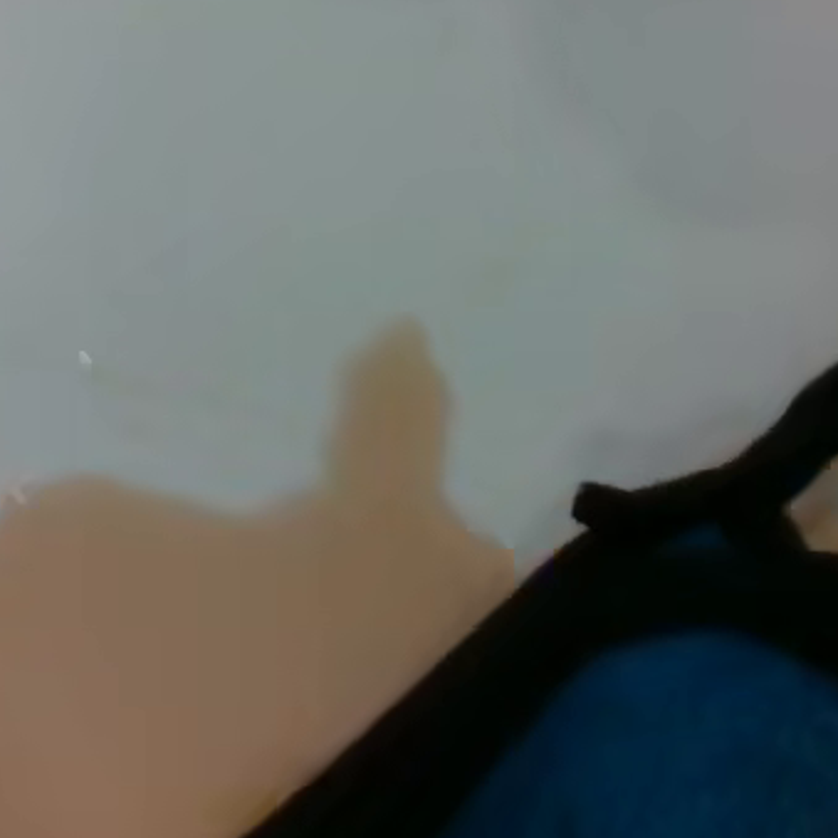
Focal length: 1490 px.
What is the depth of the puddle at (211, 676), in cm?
20.8
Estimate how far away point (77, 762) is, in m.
0.205
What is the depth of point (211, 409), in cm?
22.6
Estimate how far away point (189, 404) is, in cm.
22.6
